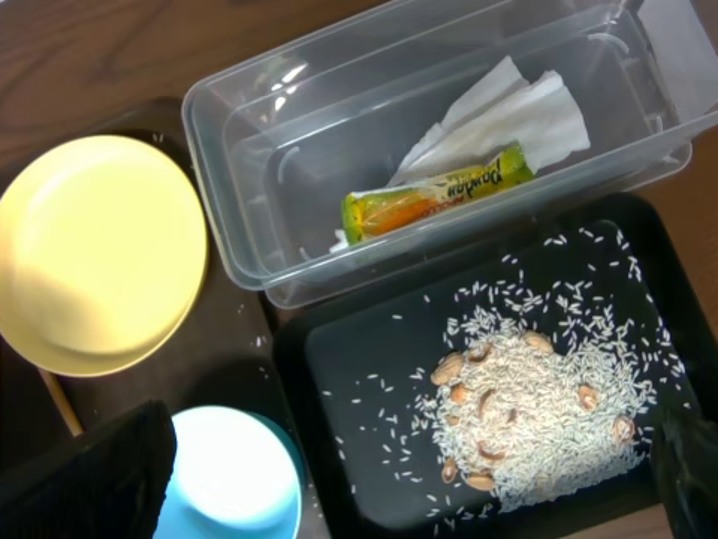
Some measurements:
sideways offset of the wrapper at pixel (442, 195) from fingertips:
Right: 2.2 cm
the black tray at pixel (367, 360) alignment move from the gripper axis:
Left: 3.0 cm and down: 13.6 cm
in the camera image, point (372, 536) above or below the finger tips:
Below
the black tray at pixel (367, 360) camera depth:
35.3 cm
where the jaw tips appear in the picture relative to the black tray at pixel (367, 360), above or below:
Below
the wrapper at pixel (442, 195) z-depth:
33.2 cm
